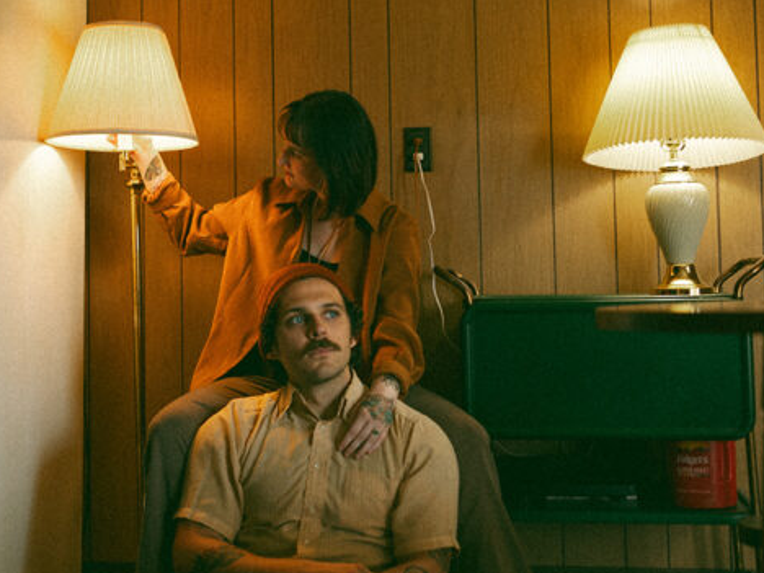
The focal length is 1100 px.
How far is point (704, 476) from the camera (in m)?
2.549
